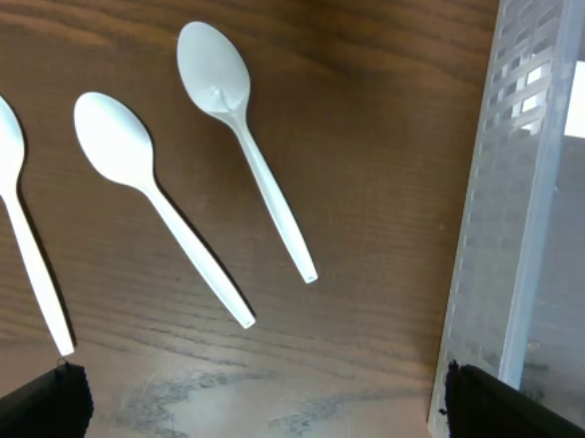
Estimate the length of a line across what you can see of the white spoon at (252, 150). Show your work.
Actual size ≈ 16.9 cm
Edge pixels: (188, 23), (316, 278)
Size in the image = √((316 - 188)² + (278 - 23)²) = 285 px
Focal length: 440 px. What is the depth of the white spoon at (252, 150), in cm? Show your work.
Distance from the camera = focal length · actual size / size in the image = 440 · 16.9 / 285 = 26.1 cm
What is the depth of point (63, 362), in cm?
26.0
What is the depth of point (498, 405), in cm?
7.5
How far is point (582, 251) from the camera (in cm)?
26.1
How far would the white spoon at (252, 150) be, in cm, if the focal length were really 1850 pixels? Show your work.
Distance from the camera = focal length · actual size / size in the image = 1850 · 16.9 / 285 = 109.7 cm
